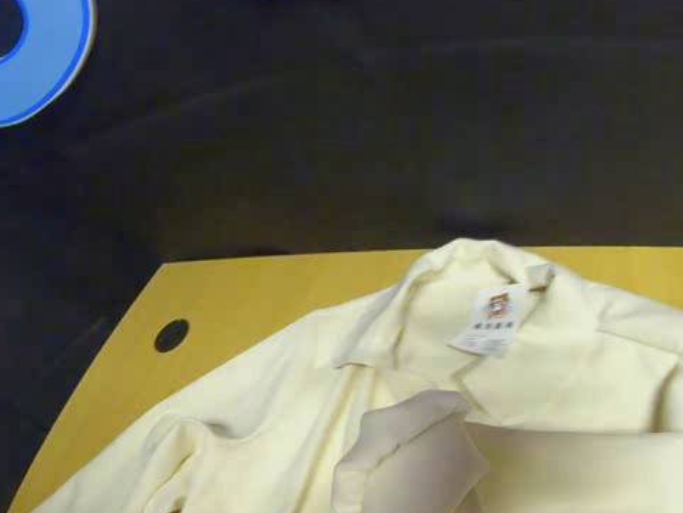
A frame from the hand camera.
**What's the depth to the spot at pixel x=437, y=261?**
42.7 cm

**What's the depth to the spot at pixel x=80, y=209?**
52.6 cm

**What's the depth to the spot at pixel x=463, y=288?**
41.2 cm

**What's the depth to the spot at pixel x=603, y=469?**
20.1 cm

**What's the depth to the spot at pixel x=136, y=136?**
39.8 cm

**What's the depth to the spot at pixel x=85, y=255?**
58.5 cm

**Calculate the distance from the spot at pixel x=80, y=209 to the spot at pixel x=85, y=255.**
9.3 cm

